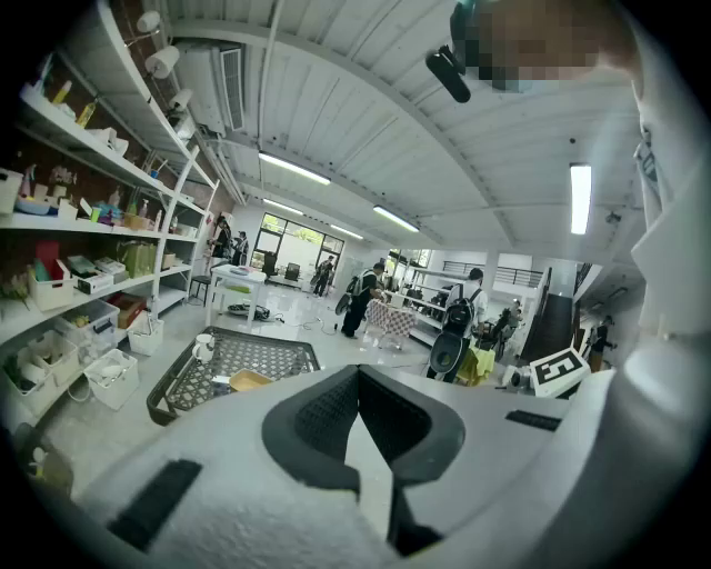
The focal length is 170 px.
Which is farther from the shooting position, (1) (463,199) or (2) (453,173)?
(1) (463,199)

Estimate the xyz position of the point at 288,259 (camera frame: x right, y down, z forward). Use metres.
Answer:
(-1.987, -0.698, 4.732)

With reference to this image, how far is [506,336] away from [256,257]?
7036 millimetres

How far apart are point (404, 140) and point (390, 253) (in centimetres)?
350.9

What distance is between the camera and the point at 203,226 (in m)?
2.096

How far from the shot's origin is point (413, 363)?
2616 millimetres

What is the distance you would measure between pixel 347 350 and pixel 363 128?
311.8 centimetres

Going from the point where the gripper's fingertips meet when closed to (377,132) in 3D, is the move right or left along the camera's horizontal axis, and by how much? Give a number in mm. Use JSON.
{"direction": "right", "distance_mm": 255}

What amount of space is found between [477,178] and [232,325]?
393.0 cm

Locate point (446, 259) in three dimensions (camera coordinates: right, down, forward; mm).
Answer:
(3098, -811, 5326)

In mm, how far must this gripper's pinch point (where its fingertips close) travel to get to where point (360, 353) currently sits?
2642

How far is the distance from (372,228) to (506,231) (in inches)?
142.59

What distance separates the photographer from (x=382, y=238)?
5.106m

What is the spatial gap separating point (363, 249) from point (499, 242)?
360.2 cm

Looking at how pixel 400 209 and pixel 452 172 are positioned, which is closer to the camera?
pixel 452 172

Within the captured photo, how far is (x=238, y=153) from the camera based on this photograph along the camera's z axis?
99.21 inches

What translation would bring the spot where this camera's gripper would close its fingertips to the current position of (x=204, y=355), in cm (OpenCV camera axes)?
(-58.8, 22.4, 37.8)

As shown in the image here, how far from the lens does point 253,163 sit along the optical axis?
9.558ft

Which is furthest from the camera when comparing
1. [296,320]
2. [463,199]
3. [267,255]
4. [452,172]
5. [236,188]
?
[267,255]

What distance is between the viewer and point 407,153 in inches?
73.88

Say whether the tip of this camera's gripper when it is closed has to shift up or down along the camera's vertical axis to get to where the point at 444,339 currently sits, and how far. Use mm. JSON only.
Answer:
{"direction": "down", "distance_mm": 617}

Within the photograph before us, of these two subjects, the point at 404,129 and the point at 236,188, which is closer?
the point at 404,129

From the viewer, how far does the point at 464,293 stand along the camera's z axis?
1775 millimetres

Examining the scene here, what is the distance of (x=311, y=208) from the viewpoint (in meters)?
4.412

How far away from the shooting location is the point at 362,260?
5.084 m

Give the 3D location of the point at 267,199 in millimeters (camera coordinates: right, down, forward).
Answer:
(-2577, -2442, 4272)

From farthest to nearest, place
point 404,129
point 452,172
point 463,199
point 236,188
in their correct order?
point 236,188 > point 463,199 > point 452,172 > point 404,129
